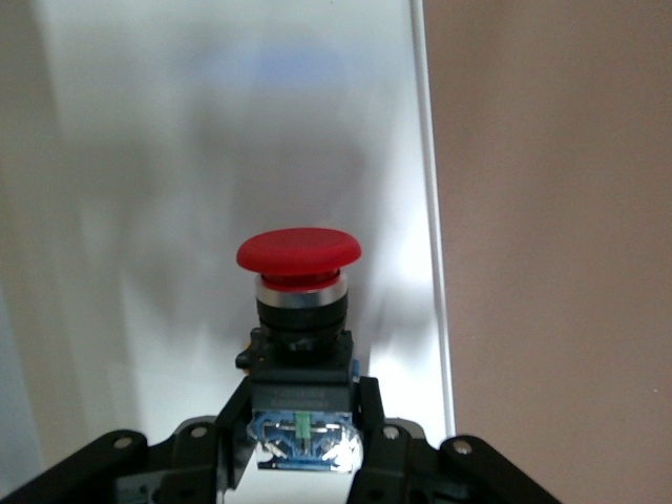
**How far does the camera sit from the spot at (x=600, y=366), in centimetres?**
32.3 cm

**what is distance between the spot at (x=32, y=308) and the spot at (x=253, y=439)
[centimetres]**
11.6 cm

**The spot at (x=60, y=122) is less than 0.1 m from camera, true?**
no

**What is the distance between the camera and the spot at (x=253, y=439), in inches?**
5.5 in

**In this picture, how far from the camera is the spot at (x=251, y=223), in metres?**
0.169 m

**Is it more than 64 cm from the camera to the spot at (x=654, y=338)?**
no

